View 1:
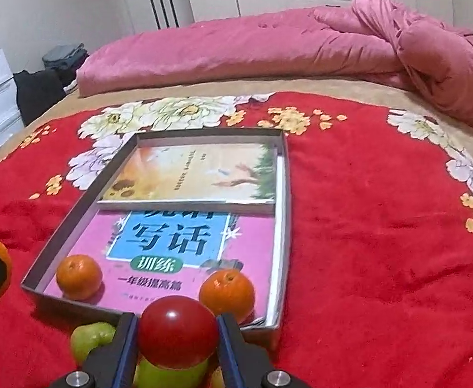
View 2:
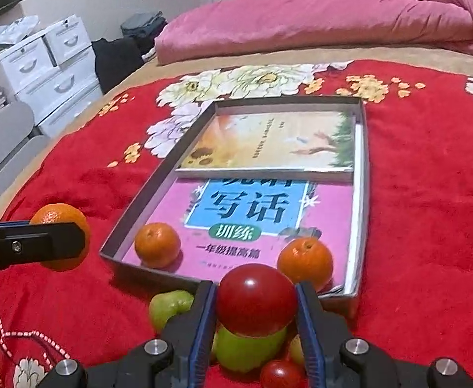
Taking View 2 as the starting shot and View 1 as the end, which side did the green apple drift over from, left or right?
Right.
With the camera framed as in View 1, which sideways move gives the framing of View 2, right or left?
Left.
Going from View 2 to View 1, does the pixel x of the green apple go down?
Yes.
